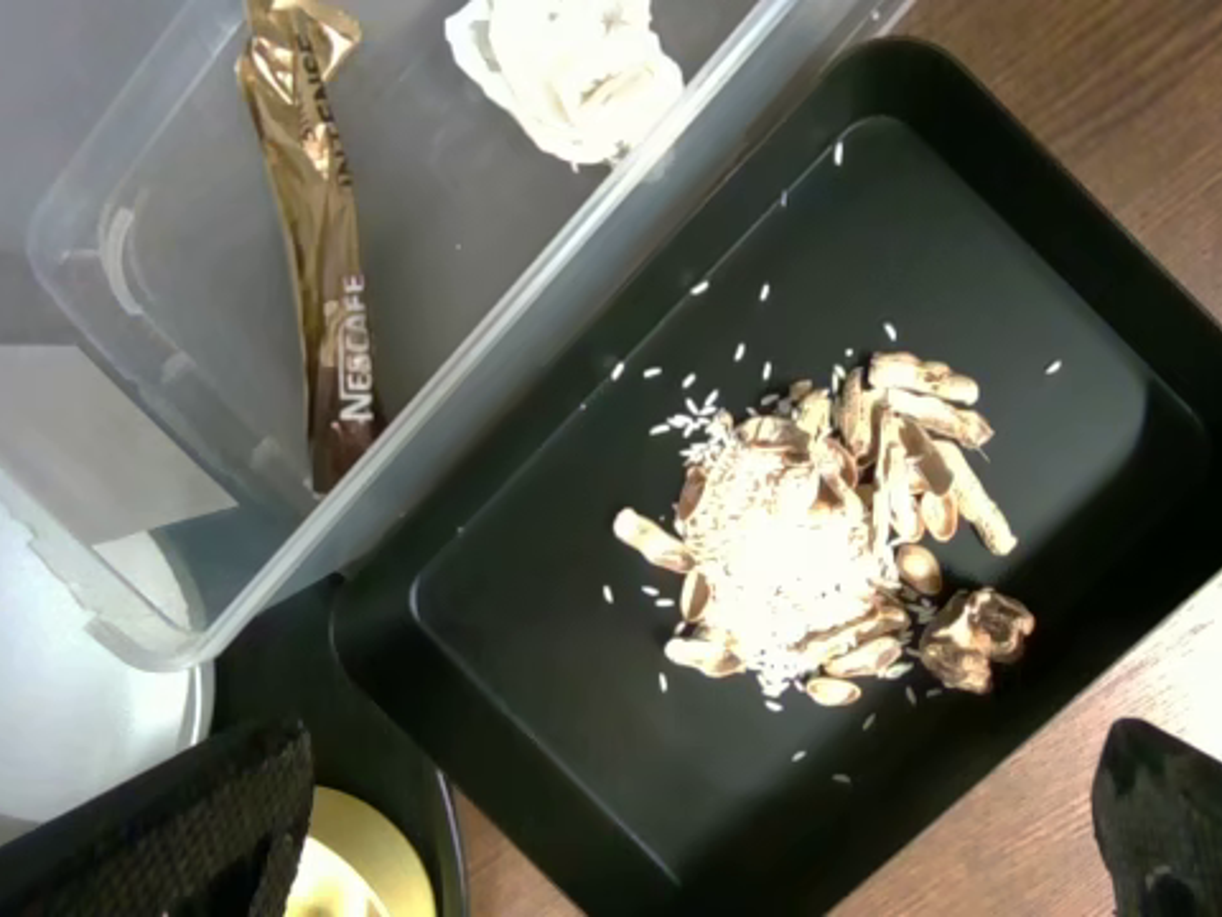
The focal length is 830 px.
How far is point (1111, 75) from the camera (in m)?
0.27
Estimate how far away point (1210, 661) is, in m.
0.29
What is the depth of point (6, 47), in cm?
25.2
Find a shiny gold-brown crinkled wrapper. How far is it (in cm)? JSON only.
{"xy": [306, 174], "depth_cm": 27.5}
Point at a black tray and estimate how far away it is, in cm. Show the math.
Pixel: (940, 238)
Opposite edges: (512, 835), (1119, 228)
Size in the image = sqrt((1119 - 512)^2 + (835 - 228)^2) = 858 px
Physical size ≈ 27.7 cm
Depth = focal length * physical size / size in the image = 830 * 27.7 / 858 = 26.8 cm
